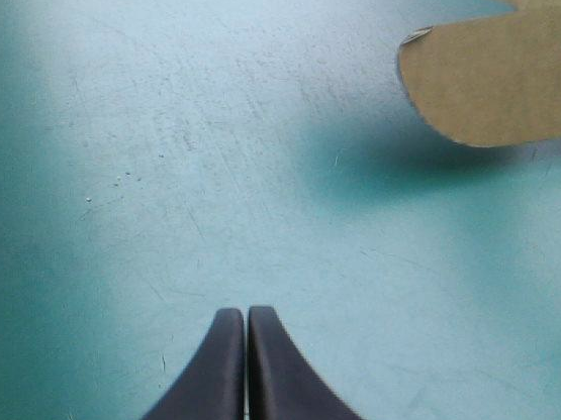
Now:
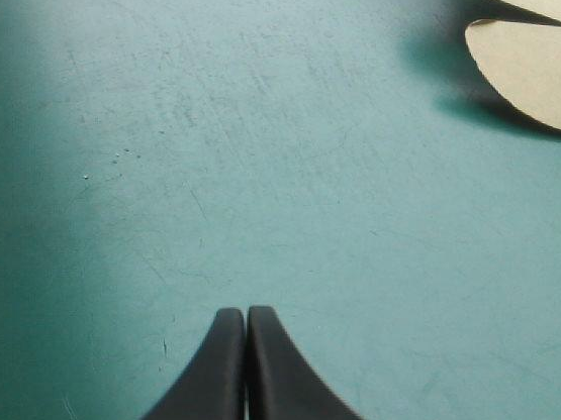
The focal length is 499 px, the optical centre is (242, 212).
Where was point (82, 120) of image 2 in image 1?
[85, 144]
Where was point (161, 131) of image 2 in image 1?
[160, 155]
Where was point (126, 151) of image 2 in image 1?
[127, 175]
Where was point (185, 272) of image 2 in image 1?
[183, 291]
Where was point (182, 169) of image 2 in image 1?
[181, 191]
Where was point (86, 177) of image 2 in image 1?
[89, 199]
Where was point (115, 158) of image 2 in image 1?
[117, 180]
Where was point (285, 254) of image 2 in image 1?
[279, 274]
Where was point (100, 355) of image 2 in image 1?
[102, 372]
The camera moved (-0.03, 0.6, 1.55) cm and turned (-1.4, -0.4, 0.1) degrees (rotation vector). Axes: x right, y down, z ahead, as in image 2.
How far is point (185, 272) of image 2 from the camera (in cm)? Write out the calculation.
Same point in image 1: (183, 291)
Lens distortion: small
Corrected for the turn = (183, 291) rotated by (1.4, 0.4, -0.1) degrees = (187, 279)
Parallax in y = 279 - 272 = 7 px, too small to triangulate
Depth by eye ≈ 29.7 cm
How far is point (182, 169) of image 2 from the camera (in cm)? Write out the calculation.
Same point in image 1: (181, 191)
Lens distortion: small
Corrected for the turn = (181, 191) rotated by (1.4, 0.4, -0.1) degrees = (184, 179)
Parallax in y = 179 - 169 = 10 px
Pixels from centre = 179 - 212 = -33 px
Depth = (focal length * move down - pixels from centre * move ahead) / parallax = (499 * 0.6 - (-33) * 1.55) / 10 = (299.4 - (-51.15)) / 10 = 350.55 / 10 = 35.1 cm
